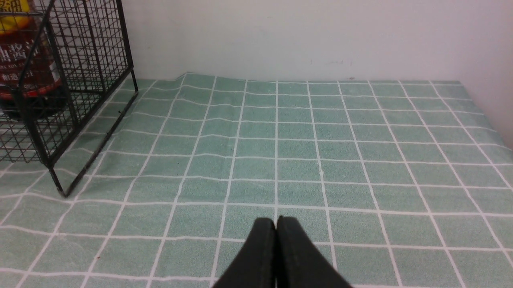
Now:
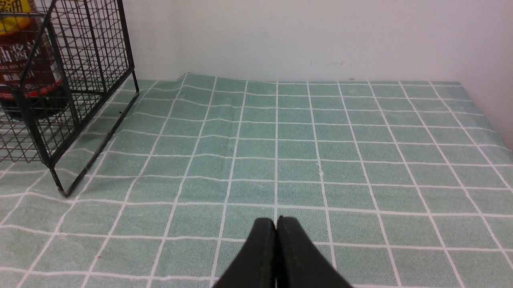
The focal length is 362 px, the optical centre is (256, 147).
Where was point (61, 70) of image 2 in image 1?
[60, 70]
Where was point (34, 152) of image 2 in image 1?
[33, 152]
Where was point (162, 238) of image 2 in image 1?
[162, 238]
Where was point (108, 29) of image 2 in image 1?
[107, 28]
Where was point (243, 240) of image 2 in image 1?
[243, 240]
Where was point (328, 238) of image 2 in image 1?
[328, 238]
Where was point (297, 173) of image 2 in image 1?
[297, 172]
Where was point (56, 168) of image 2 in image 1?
[55, 168]
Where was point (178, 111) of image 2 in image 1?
[178, 111]
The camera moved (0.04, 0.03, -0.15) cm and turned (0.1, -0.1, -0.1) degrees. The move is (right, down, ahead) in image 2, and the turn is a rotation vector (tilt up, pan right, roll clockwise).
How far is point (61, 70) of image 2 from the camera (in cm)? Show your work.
Match in image 1: (60, 70)
Lens distortion: small
Without the rotation = (60, 70) rotated by (-0.1, 0.1, 0.1) degrees = (61, 70)
Disparity in x = 61 − 61 = 0 px, too small to triangulate
Depth ≈ 34.3 cm
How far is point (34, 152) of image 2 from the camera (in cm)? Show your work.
Match in image 1: (33, 152)
Lens distortion: small
Without the rotation = (33, 152) rotated by (-0.1, 0.1, 0.1) degrees = (34, 152)
Disparity in x = 34 − 34 = 0 px, too small to triangulate
Depth ≈ 41.9 cm
